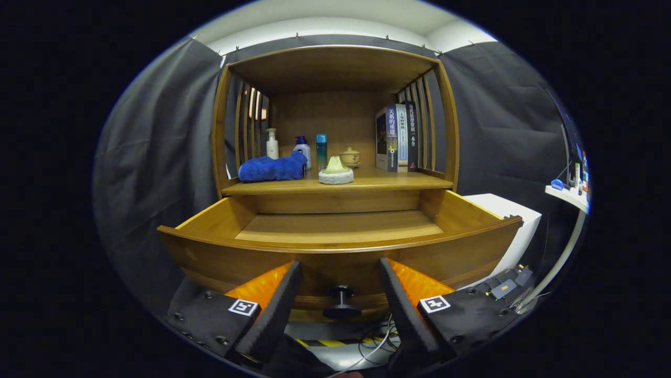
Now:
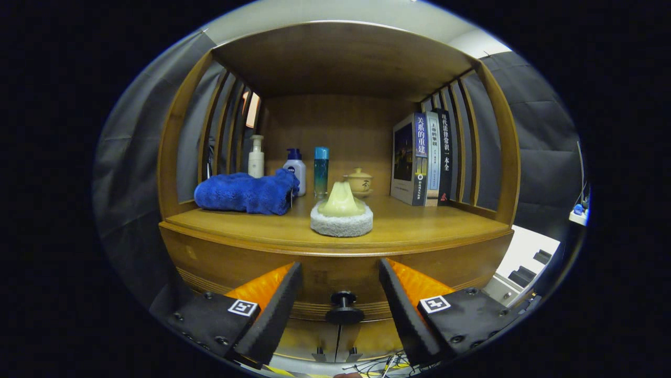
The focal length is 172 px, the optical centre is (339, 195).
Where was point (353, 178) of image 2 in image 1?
[345, 154]
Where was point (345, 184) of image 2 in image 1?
[337, 157]
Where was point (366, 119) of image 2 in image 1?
[353, 110]
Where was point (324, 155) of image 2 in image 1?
[323, 139]
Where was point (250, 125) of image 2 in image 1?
[264, 119]
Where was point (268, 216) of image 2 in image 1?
[290, 180]
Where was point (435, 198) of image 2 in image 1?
[405, 166]
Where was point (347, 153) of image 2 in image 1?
[340, 136]
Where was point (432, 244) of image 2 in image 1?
[387, 187]
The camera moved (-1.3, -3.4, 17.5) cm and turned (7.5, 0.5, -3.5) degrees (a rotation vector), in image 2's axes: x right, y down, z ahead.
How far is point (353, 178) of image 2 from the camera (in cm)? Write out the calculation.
Same point in image 1: (345, 154)
Lens distortion: too large to triangulate
Depth by eye ~ 44.8 cm
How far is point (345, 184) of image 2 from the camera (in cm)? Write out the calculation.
Same point in image 1: (337, 157)
Lens distortion: too large to triangulate
Depth by eye ~ 21.8 cm
